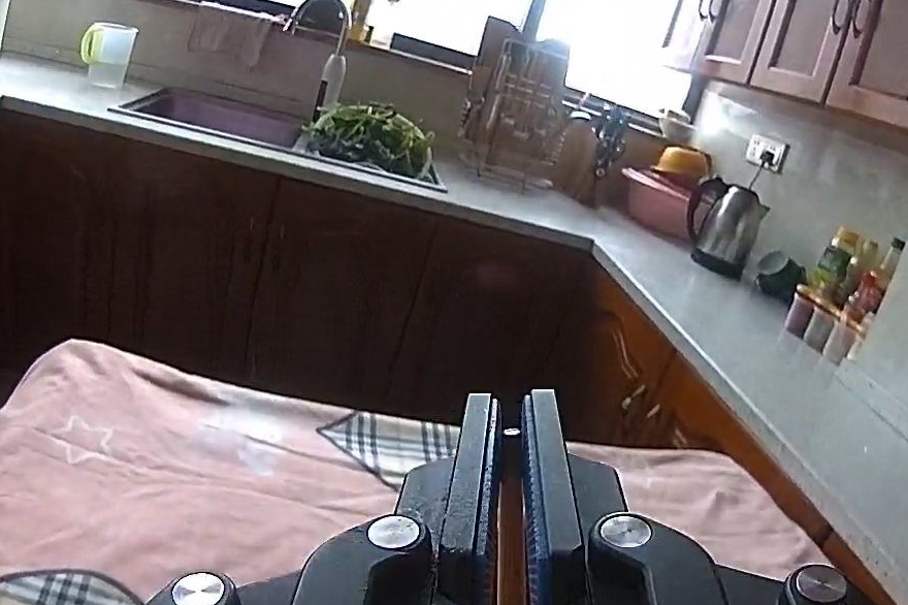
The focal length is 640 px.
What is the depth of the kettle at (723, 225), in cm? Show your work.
Physical size ~ 19.5 cm
Endpoints: (687, 210), (755, 239)
Apparent size = sqrt((755 - 687)**2 + (239 - 210)**2) = 74 px
Depth = focal length * physical size / apparent size = 640 * 19.5 / 74 = 168.6 cm
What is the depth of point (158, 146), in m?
1.194
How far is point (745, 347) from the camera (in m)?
1.057
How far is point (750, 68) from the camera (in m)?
1.451
